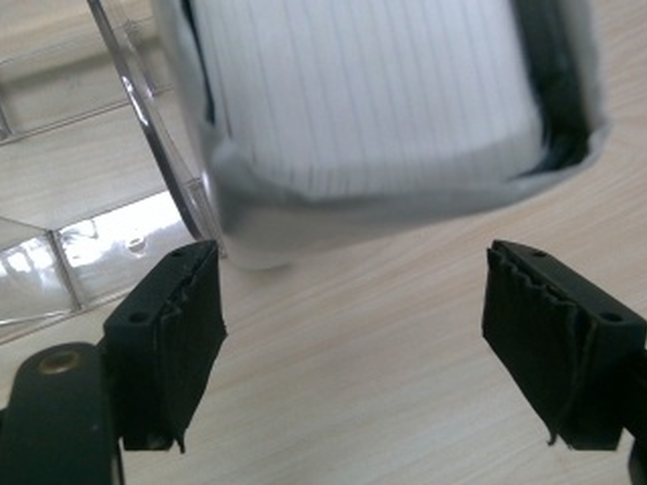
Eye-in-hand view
Quick check: how far is the spot at pixel (312, 389) from the spot at pixel (441, 338) in inches?
3.3

how far away is the spot at pixel (585, 249) from the camera in this shot
Measure in inches.
11.4

Distance between the spot at pixel (249, 275) and the spot at pixel (150, 342) please
Measure in inches.
7.2

distance from camera to the spot at pixel (205, 294) in inches?
3.5

I want to know how far the spot at pixel (205, 294) is from the spot at pixel (585, 249). Measure in inches.
11.0

If I'm looking through this camera, how far away is the spot at pixel (441, 338) in inches?
10.5

